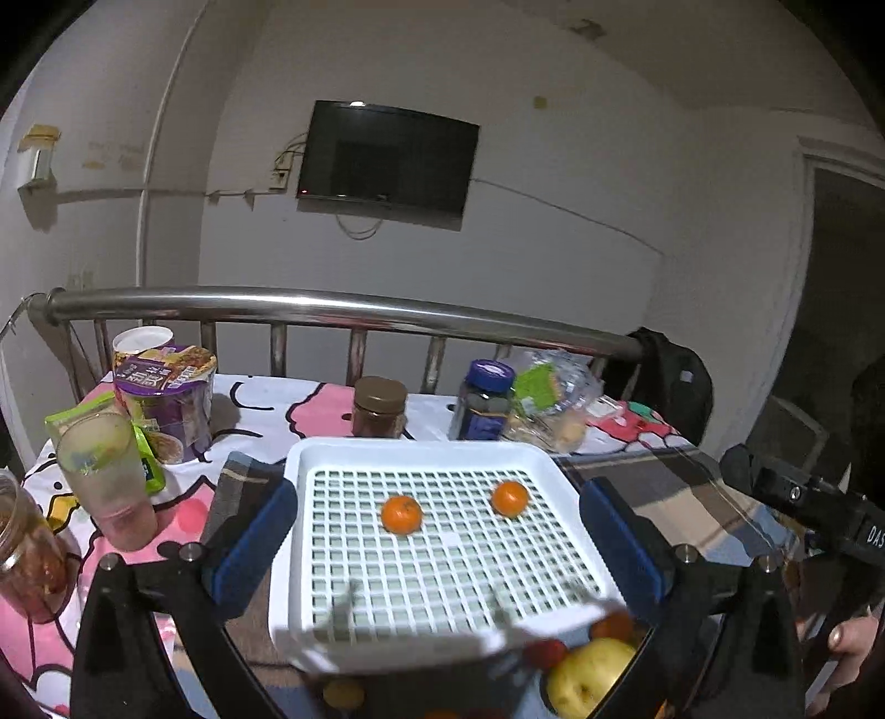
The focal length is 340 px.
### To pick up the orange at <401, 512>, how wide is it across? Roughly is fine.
4 cm

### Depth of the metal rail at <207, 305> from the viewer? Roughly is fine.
47 cm

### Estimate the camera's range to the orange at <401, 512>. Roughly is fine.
29 cm

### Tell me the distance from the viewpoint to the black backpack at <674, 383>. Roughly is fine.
73 cm

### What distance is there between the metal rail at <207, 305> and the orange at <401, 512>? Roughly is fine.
47 cm

